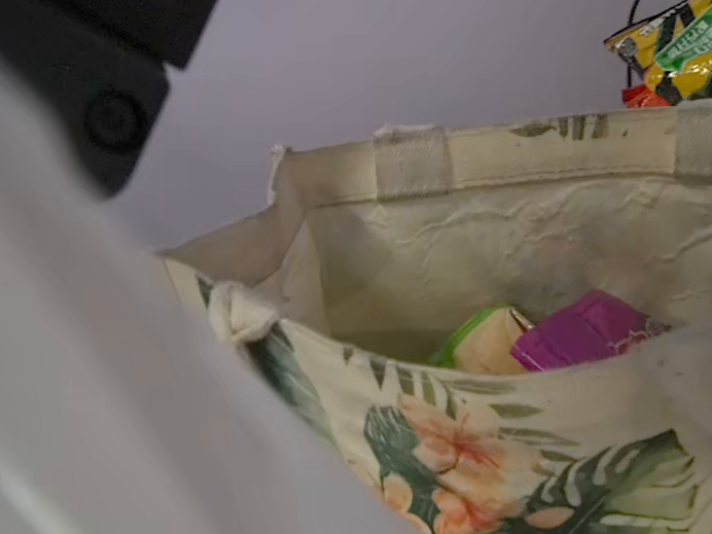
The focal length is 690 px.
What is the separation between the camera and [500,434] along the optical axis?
19.5cm

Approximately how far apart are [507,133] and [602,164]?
0.050m

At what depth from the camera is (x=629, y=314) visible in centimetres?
31.1

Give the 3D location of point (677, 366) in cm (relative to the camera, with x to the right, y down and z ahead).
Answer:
(8.3, 2.4, 17.1)

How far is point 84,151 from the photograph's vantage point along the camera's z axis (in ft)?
0.305

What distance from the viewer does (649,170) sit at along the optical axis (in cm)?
33.1

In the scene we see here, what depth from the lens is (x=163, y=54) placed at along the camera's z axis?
0.101m

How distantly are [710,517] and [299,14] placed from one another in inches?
20.32

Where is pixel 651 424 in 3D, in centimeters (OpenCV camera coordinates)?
(8.3, 4.1, 18.7)

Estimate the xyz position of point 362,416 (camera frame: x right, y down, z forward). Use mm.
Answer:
(3, 46, 226)

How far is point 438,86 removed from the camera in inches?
25.15

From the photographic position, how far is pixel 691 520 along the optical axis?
0.667ft

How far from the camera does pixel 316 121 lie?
654 millimetres

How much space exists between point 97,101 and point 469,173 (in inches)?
11.04

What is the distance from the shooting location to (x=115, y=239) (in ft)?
0.293

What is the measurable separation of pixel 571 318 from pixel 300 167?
15.7cm
